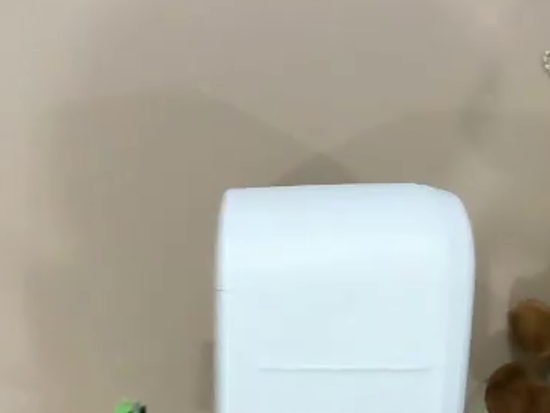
<question>Looking at this photo, what's the depth of pixel x=123, y=126? Report lengths in inches.</question>
<answer>6.5 inches</answer>
<question>Checking: how far is the white clock near x=343, y=388 from my camera right now? Report lengths in inches.</question>
<answer>3.7 inches</answer>
<question>what depth is pixel x=415, y=257 at
Report lengths in inches.</question>
<answer>3.7 inches</answer>
<question>How far is pixel x=442, y=374 from where the picture was taken? Report lengths in inches.</question>
<answer>3.7 inches</answer>
<question>I need the actual distance from pixel x=442, y=374 to the white clock near x=343, y=388, not the on-screen one. Report lengths in inches.</question>
<answer>0.7 inches</answer>
<question>depth from camera for pixel x=81, y=101
Report lengths in inches.</question>
<answer>6.5 inches</answer>
